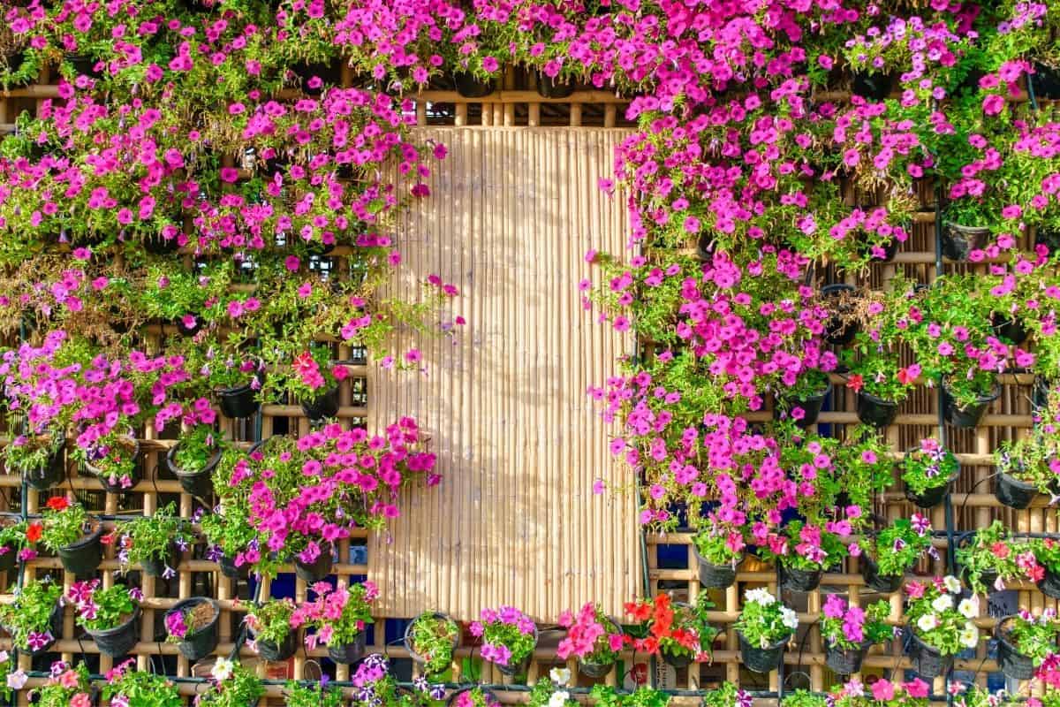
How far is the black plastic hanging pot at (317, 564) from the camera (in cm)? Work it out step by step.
Endpoints: (296, 573), (334, 555)
Real span ≈ 15.9 cm
Span in pixels = √((334 - 296)² + (573 - 555)²) = 42 px
Focal length ≈ 810 px
Depth = focal length · real span / span in pixels = 810 · 15.9 / 42 = 306.6 cm
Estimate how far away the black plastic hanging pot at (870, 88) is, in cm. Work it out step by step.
Endpoints: (851, 86), (893, 86)
Real span ≈ 16.7 cm
Span in pixels = 893 - 851 = 42 px
Depth = focal length · real span / span in pixels = 810 · 16.7 / 42 = 322.1 cm
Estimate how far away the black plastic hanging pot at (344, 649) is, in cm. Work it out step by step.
Endpoints: (329, 657), (365, 640)
Real span ≈ 15.5 cm
Span in pixels = √((365 - 329)² + (657 - 640)²) = 40 px
Depth = focal length · real span / span in pixels = 810 · 15.5 / 40 = 313.9 cm
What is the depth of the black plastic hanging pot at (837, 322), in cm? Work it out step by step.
Endpoints: (837, 283), (844, 346)
Real span ≈ 25.3 cm
Span in pixels = √((844 - 837)² + (346 - 283)²) = 63 px
Depth = focal length · real span / span in pixels = 810 · 25.3 / 63 = 325.3 cm
